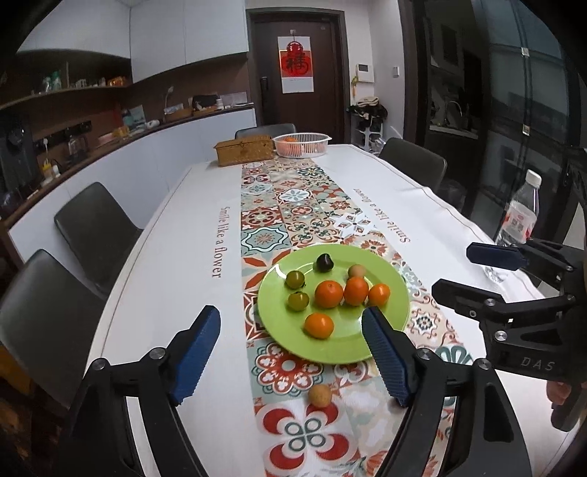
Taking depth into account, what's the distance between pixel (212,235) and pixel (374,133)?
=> 79.2 inches
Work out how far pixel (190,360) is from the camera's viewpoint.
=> 3.1 inches
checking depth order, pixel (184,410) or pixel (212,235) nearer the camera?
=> Pixel (184,410)
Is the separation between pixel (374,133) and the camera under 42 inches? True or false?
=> False
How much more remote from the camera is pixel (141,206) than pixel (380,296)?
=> 38.0 inches
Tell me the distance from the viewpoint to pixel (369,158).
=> 35.5 inches
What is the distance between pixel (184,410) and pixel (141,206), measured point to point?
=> 57.0 inches
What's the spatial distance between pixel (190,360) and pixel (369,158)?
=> 40.0 inches
